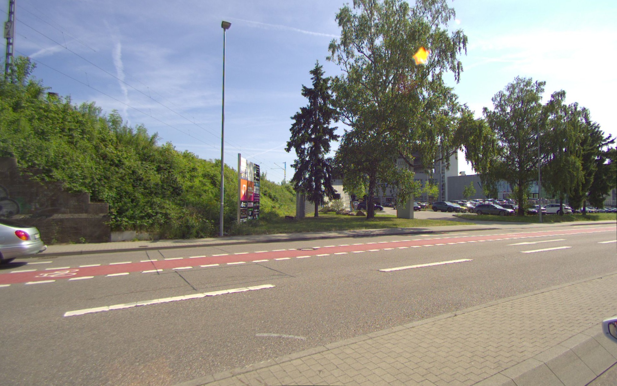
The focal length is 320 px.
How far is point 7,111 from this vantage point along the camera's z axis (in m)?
13.8

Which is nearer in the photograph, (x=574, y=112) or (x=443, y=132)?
(x=443, y=132)

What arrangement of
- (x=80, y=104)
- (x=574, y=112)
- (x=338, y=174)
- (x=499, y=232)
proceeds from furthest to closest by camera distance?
(x=574, y=112)
(x=338, y=174)
(x=80, y=104)
(x=499, y=232)

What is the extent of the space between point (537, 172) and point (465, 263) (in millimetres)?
32956

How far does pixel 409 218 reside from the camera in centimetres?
2631

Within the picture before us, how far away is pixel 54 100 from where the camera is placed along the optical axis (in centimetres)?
1657

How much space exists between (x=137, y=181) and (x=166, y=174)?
3438mm

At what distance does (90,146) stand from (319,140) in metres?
17.3

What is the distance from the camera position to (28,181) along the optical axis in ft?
39.7

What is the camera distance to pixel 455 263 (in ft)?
26.3

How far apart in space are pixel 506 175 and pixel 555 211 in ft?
41.0

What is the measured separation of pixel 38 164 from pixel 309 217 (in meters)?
18.2

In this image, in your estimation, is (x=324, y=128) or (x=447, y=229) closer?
(x=447, y=229)

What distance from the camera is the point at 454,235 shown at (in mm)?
15872

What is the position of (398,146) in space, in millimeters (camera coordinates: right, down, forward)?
(7407, -3971, 26673)

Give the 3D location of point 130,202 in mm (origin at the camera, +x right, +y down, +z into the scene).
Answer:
(-7946, 287, 13953)

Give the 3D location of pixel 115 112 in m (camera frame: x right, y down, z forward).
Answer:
(-13.15, -5.39, 21.32)

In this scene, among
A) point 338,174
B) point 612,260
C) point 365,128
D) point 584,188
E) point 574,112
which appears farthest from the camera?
point 584,188

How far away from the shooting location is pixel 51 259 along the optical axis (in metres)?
9.68

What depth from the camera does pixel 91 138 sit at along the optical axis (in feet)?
56.3

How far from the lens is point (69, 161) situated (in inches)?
537

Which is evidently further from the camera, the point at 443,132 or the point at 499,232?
the point at 443,132

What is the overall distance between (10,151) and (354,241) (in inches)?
531
